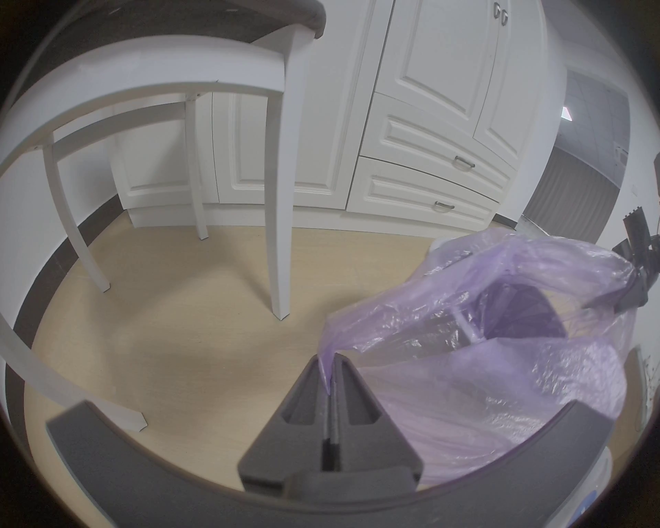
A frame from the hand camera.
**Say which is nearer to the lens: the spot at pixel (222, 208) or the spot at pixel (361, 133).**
the spot at pixel (361, 133)

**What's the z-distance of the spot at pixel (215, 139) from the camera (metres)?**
roughly 0.354 m

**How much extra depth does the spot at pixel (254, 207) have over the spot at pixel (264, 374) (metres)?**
roughly 0.266 m

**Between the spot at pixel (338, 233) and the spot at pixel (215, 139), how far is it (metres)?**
roughly 0.473 m

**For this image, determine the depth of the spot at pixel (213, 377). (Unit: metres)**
roughly 0.224 m

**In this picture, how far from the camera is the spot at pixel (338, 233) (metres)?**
roughly 0.618 m

